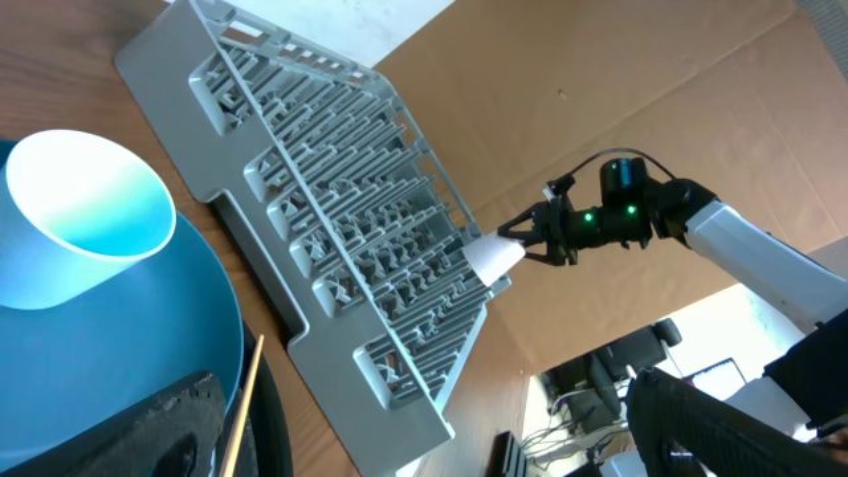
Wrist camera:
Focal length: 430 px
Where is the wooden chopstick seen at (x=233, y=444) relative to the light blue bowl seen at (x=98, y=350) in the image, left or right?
right
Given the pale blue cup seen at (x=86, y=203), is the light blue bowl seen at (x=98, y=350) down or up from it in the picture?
down
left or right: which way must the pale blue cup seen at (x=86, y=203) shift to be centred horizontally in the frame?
right
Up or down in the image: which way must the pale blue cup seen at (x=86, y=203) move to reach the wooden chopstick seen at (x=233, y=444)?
down
